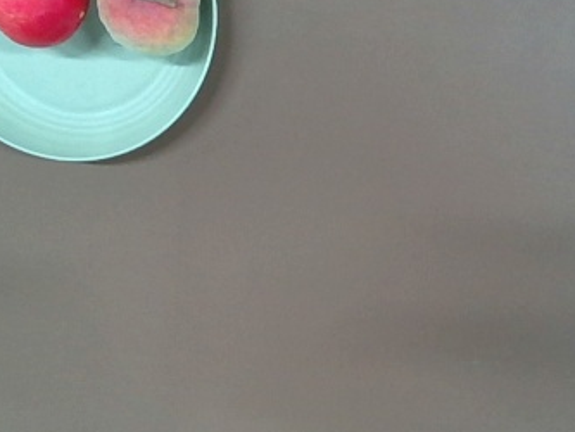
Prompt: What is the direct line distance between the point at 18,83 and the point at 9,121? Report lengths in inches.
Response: Looks like 1.2 in.

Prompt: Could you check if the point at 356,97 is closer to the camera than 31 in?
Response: Yes

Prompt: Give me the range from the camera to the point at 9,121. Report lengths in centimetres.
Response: Depth: 53.7 cm.

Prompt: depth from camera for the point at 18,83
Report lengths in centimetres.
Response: I'd estimate 53.8 cm.

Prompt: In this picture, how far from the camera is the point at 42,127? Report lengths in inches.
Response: 21.3 in or so.

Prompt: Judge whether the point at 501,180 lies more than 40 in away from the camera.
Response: No

